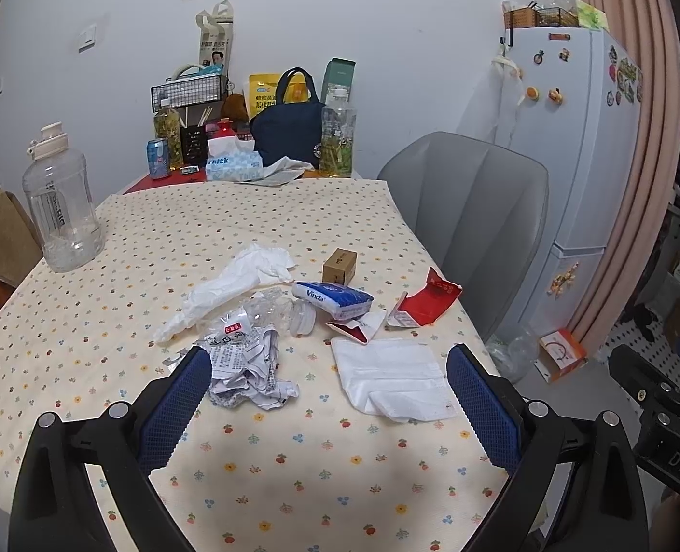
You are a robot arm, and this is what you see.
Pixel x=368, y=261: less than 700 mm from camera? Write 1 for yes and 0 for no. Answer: 1
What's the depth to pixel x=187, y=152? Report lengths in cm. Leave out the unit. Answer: 81.9
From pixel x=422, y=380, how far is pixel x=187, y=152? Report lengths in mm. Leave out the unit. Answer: 948
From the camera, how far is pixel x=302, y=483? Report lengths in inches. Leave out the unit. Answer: 6.5
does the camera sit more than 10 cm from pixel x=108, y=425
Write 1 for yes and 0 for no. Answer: 0
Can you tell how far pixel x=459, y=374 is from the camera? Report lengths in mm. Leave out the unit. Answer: 101
